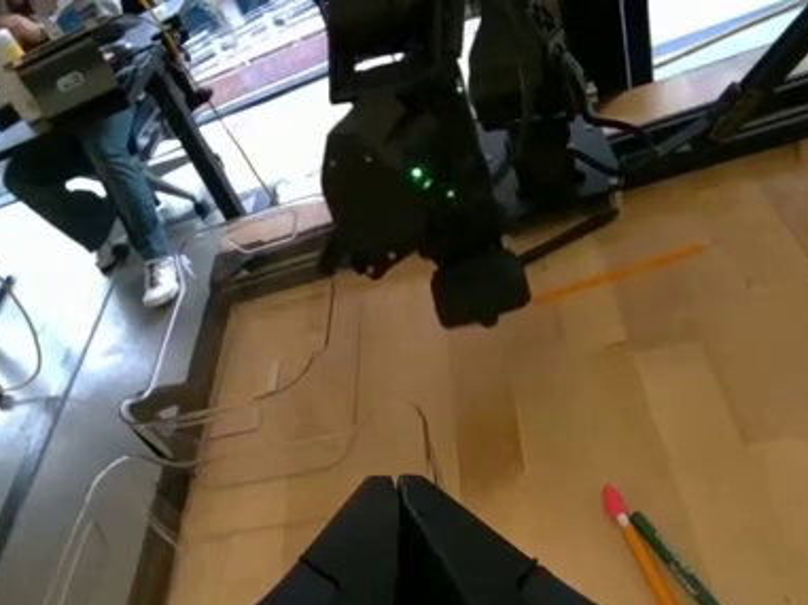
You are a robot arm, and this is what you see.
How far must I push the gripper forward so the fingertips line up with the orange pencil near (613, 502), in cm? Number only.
29.9
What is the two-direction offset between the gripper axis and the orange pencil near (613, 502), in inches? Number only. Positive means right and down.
(+6.7, +6.5)
